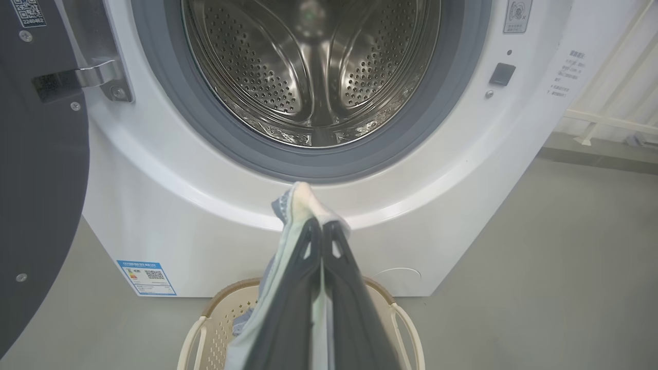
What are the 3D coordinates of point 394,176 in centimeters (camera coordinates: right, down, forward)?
(9.0, -0.3, 34.6)

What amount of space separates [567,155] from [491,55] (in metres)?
1.227

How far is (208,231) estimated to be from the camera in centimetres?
34.9

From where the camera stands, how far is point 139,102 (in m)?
0.245

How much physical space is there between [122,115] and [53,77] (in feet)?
0.208

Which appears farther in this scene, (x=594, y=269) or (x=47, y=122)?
(x=594, y=269)

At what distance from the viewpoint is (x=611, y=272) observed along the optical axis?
66.5 centimetres

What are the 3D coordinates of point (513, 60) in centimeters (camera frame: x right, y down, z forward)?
(19.3, -12.4, 26.0)

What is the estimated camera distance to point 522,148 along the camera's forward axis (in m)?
0.315

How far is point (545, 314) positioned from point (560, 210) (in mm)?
499

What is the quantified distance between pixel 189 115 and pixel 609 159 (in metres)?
1.645

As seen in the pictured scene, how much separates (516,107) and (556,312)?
1.818 feet

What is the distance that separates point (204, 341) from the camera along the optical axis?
32.2cm

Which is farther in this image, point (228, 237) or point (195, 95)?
point (228, 237)

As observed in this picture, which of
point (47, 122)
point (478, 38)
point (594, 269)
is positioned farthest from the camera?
point (594, 269)

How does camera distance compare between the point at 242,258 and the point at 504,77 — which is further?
the point at 242,258

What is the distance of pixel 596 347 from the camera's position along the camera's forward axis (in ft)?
1.621

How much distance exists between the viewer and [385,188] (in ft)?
1.172

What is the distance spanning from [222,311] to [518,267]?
69.7cm

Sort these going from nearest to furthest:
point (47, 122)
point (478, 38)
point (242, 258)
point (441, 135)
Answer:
point (47, 122) < point (478, 38) < point (441, 135) < point (242, 258)

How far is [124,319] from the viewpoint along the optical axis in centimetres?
42.7

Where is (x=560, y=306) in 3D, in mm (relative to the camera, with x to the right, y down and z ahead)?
(534, 293, 564)

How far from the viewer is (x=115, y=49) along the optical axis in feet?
0.683
